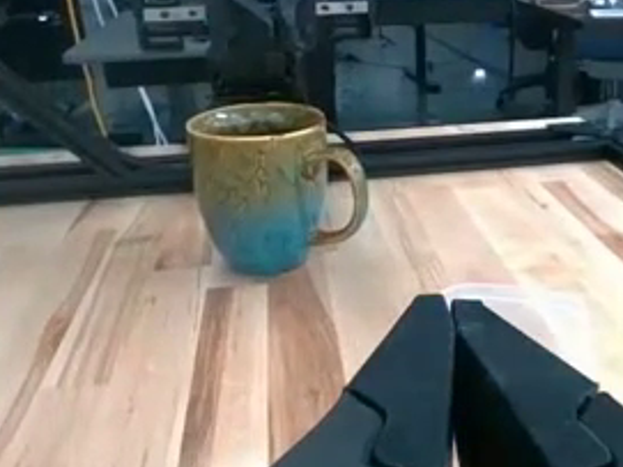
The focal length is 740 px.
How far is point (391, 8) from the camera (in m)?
1.288
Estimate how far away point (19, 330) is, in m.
0.496
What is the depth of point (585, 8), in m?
2.676
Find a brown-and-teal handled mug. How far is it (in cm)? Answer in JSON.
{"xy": [265, 152], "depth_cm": 50.6}
